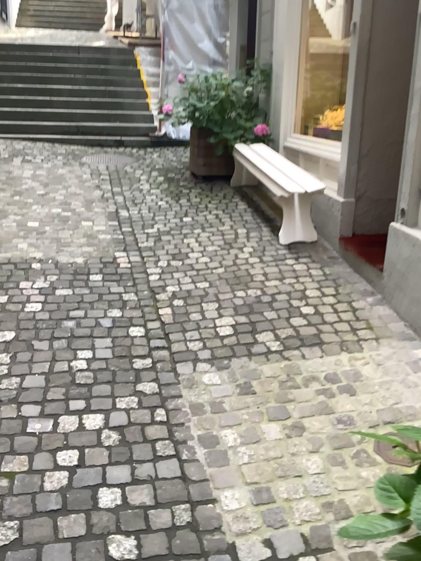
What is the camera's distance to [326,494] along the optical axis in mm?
2037

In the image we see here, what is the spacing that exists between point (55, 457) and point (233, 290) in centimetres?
170

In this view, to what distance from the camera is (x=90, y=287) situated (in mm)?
3554

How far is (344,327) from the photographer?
3.10m

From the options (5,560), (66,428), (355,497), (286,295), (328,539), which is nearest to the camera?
(5,560)

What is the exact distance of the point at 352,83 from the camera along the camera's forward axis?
3.94m

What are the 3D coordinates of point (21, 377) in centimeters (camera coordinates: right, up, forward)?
(-87, -45, 259)

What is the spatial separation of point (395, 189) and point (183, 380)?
2190 millimetres

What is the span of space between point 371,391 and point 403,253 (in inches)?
35.3

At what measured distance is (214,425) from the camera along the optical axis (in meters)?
2.40

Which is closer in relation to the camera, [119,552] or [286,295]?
[119,552]

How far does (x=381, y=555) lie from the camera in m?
1.34

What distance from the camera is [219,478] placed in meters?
2.12

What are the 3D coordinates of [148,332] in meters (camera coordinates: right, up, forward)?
(-0.34, -0.28, 3.09)

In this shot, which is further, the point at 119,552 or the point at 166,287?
the point at 166,287

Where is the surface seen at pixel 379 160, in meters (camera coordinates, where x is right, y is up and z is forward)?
(1.18, 0.84, 3.93)

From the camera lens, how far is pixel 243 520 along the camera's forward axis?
194 cm

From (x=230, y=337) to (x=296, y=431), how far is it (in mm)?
803

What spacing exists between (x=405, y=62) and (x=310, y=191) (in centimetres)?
112

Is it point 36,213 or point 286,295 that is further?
point 36,213

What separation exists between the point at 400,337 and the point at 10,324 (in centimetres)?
208

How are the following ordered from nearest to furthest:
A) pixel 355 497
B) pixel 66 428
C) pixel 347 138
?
pixel 355 497
pixel 66 428
pixel 347 138

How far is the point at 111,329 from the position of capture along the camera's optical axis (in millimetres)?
3086
